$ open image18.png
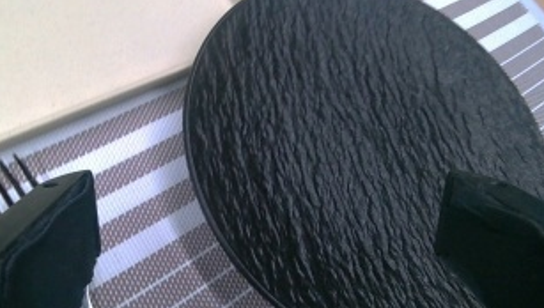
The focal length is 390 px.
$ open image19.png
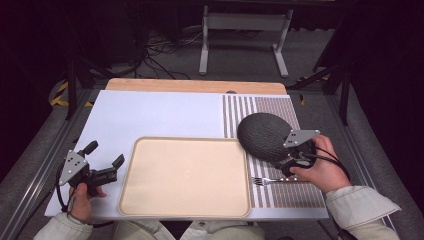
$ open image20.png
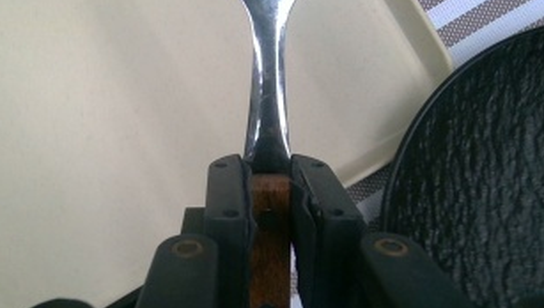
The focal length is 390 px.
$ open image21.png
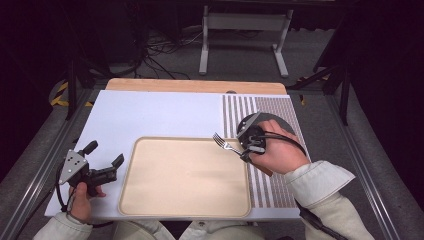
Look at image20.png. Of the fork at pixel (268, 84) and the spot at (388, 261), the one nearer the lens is the spot at (388, 261).
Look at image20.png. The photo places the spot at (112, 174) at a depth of 7 inches.
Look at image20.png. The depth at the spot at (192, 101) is 8 inches.
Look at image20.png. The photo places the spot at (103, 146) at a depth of 7 inches.
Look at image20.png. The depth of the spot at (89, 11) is 8 inches.
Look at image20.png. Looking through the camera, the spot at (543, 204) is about 8 inches away.
